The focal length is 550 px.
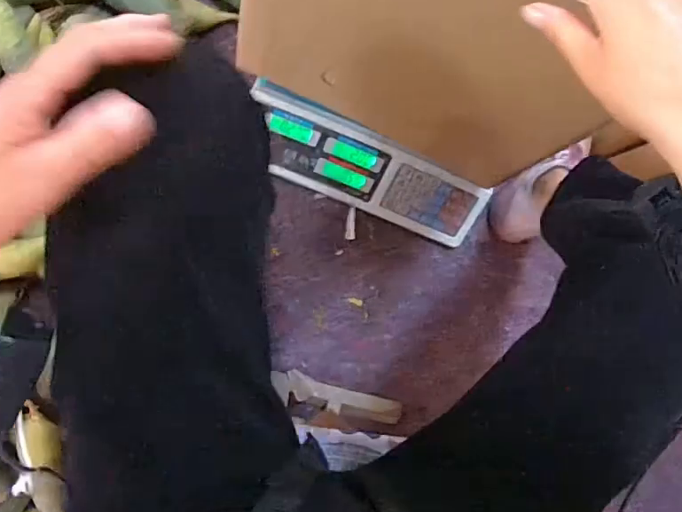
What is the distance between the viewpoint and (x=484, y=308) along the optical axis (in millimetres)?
728

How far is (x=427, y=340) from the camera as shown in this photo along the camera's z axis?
2.353 feet

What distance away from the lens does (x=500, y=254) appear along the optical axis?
0.728 metres

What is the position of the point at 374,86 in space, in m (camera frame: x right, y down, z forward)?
(0.033, -0.176, 0.549)

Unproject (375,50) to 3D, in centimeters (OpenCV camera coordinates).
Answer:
(2.9, -19.1, 48.3)

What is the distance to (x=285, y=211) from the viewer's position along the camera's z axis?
0.701 meters

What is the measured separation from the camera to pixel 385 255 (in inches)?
28.19

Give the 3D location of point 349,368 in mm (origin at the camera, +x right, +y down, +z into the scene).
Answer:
(11, 147, 704)

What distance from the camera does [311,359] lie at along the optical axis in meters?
0.696

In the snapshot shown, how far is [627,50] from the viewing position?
0.653 feet

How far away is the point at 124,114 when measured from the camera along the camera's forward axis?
0.189 meters

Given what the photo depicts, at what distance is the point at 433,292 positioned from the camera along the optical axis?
718 mm
